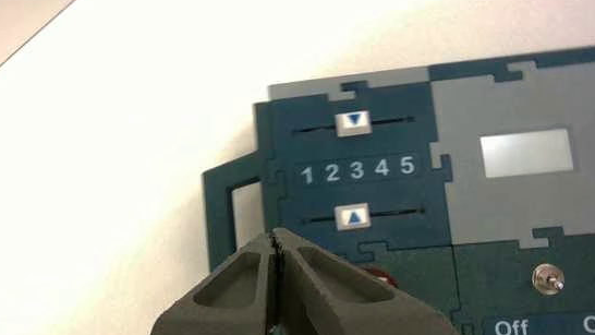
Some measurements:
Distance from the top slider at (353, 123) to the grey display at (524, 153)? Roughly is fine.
10cm
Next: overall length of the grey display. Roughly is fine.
5cm
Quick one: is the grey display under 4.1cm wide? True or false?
True
